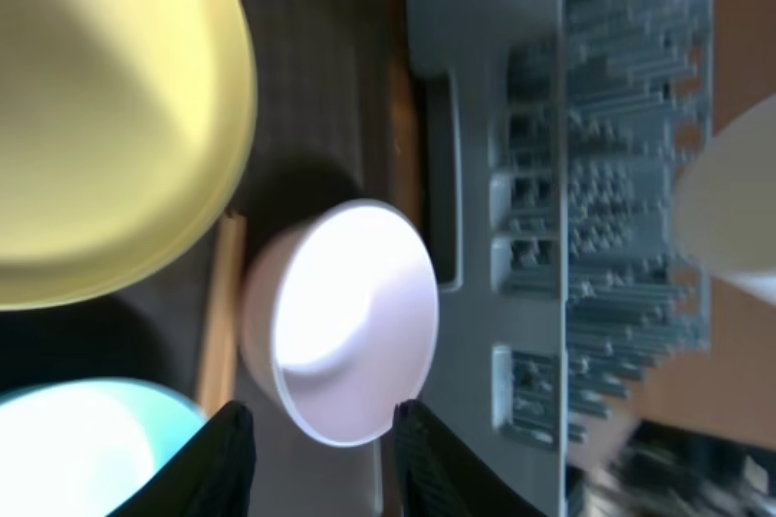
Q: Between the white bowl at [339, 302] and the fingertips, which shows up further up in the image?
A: The white bowl at [339, 302]
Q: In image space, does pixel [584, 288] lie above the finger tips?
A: Yes
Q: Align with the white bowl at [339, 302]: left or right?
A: Right
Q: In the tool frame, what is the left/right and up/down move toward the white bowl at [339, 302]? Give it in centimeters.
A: Right 1.2 cm, down 7.5 cm
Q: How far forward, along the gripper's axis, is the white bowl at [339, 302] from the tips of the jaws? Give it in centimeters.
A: 17.1 cm
